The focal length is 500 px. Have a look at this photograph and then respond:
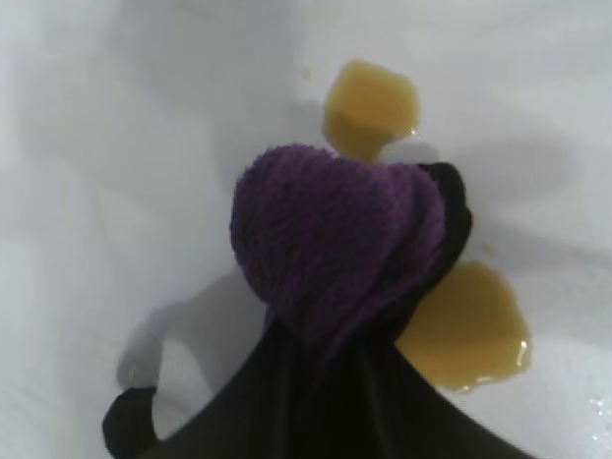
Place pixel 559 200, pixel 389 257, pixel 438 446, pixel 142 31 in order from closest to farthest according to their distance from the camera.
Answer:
pixel 438 446
pixel 389 257
pixel 559 200
pixel 142 31

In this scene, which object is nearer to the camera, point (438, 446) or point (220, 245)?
point (438, 446)

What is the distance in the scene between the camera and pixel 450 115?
0.13 m

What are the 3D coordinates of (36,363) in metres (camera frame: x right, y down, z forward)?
(-0.092, 0.046, 0.178)

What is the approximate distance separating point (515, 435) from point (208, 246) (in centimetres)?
10.1

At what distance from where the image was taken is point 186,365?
16.2cm

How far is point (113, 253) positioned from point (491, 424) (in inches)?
4.84

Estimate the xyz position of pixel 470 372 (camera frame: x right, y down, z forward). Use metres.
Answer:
(0.045, 0.039, 0.138)

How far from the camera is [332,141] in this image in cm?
13.9

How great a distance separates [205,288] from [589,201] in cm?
10.9

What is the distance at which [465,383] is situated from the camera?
139 millimetres

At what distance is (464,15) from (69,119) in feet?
0.40

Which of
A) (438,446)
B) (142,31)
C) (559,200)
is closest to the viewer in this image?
(438,446)

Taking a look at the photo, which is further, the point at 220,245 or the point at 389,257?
the point at 220,245

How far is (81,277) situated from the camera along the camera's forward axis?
0.551 ft

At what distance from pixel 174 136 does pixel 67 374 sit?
3.57 inches

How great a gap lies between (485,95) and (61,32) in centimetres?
12.8

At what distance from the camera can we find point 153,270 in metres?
0.16

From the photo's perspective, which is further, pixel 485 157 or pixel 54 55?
pixel 54 55

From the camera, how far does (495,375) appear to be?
13.7 cm

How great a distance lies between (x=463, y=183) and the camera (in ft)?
0.42

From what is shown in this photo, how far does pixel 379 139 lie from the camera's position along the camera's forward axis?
0.14m

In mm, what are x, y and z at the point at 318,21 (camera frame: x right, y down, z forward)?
(3, -57, 136)
